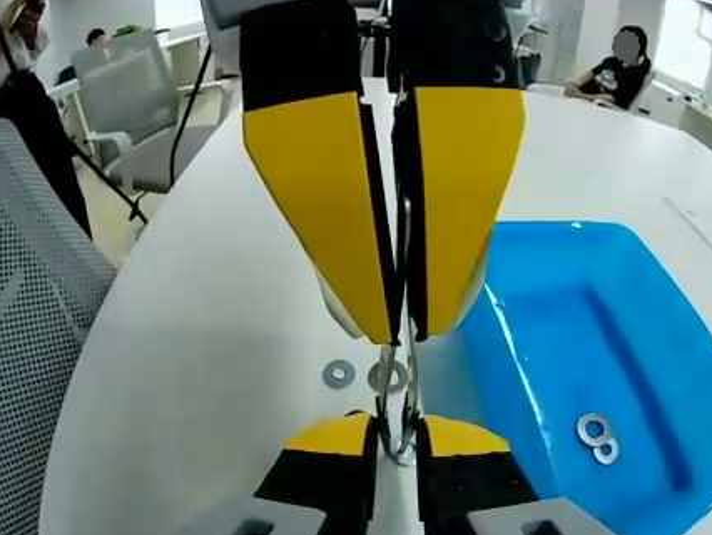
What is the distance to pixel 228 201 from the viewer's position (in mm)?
292

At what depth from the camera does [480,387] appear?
0.153 m

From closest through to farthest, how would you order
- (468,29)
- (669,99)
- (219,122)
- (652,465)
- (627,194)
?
(468,29), (652,465), (627,194), (219,122), (669,99)

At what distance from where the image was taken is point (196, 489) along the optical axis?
122mm

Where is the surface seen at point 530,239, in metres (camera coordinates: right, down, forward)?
(0.094, -0.015, 0.175)

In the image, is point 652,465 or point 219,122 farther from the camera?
point 219,122

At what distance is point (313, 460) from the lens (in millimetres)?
78

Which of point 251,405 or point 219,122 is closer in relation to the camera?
point 251,405

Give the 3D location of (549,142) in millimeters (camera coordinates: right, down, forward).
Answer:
(261, -172, 412)

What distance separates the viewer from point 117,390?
0.155 metres

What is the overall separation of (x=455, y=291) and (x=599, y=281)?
0.188 meters

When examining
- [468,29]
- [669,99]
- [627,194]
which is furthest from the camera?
[669,99]

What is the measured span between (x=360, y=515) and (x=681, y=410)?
0.176 meters

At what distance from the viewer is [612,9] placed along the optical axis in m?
2.311

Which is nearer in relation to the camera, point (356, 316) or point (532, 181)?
point (356, 316)

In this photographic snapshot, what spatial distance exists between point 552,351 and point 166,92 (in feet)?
5.583

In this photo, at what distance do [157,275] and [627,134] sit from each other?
0.767m

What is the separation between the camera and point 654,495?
0.096m

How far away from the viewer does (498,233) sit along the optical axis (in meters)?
0.171

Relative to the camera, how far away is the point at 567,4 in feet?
9.370

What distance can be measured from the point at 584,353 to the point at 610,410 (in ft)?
0.127

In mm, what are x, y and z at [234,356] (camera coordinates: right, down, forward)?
(-65, 47, 177)

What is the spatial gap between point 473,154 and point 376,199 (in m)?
0.019
